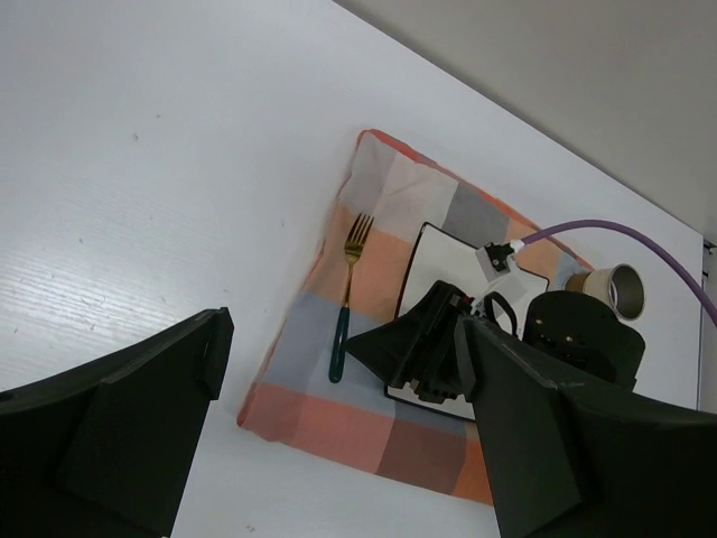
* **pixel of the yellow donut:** yellow donut not found
* **lens-to-pixel (324, 442) distance:** 454 mm
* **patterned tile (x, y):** no patterned tile visible
* **depth at the fork:** 482 mm
* **farther from camera (the plate vs pixel (691, 246)):** pixel (691, 246)
